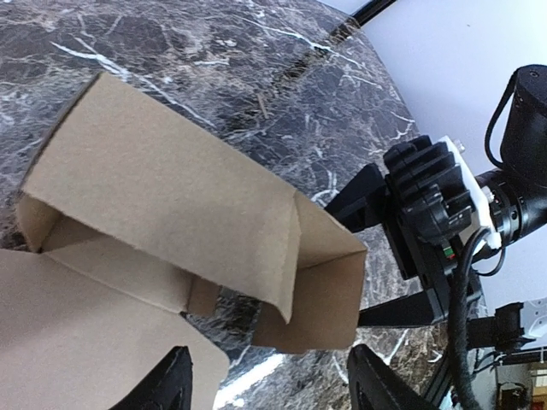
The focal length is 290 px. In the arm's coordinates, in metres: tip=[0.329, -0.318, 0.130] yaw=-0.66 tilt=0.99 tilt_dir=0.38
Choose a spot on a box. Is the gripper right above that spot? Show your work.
Box: at (141, 209)
Spot straight below the gripper: (169, 338)
Offset right in the picture ≈ -0.046 m
Offset up in the picture ≈ 0.050 m
Picture right, in the arm's axes = (cos(yaw), sin(yaw)) = (cos(-0.66), sin(-0.66)) = (0.790, -0.613)
Picture up, in the arm's axes = (-sin(yaw), cos(yaw)) = (0.613, 0.790)
Move = offset right × picture right + offset up × picture up = -0.046 × (0.790, -0.613) + 0.050 × (0.613, 0.790) = (-0.006, 0.068) m
New position = tip + move = (0.329, -0.318) + (-0.006, 0.068) = (0.323, -0.250) m
Distance to move = √((-0.006)² + 0.068²) = 0.068 m
Lined up (within 0.02 m)? 0.068 ≥ 0.02, so no
